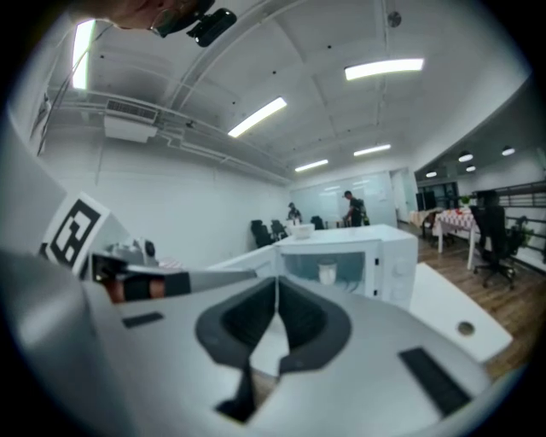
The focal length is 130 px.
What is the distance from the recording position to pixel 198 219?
9.062 feet

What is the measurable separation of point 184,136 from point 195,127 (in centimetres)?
33.8

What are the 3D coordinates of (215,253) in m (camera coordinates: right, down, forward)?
(-1.485, 0.949, 2.936)

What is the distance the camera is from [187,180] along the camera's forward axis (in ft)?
8.807

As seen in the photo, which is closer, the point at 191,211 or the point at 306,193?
the point at 191,211

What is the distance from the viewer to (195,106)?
205.8 centimetres

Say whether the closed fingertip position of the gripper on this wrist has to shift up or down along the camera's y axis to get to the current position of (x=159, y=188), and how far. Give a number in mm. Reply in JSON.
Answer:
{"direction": "up", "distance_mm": 615}

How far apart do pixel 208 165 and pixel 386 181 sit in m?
5.991

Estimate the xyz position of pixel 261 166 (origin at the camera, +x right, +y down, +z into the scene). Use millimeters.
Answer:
(-517, -1787, 4532)

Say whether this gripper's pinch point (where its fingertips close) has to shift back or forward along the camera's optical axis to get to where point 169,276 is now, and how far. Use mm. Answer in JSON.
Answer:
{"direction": "back", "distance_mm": 42}

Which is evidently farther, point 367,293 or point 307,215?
point 307,215

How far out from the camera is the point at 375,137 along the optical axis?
3526 millimetres

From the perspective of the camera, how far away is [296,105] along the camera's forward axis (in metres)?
2.566

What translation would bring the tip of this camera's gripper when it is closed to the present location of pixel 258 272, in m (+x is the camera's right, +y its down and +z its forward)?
(-0.044, 0.118, 0.250)

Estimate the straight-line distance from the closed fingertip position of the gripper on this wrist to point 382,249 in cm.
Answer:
33.4

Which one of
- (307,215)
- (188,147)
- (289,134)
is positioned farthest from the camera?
(307,215)

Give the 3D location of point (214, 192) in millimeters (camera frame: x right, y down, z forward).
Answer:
(-1639, -597, 3239)

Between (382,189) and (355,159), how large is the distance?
165.1cm

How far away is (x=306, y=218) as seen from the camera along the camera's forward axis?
5.660 metres

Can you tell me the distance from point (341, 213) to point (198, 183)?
4997 mm

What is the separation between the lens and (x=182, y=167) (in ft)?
8.633

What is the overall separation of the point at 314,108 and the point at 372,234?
3692mm

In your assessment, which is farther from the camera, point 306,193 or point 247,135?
point 306,193

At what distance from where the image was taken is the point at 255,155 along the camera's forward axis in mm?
4362

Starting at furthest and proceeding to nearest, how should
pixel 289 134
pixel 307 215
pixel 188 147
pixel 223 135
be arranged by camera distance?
1. pixel 307 215
2. pixel 289 134
3. pixel 223 135
4. pixel 188 147

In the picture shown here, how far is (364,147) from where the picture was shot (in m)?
3.934

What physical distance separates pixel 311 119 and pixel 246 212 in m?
3.419
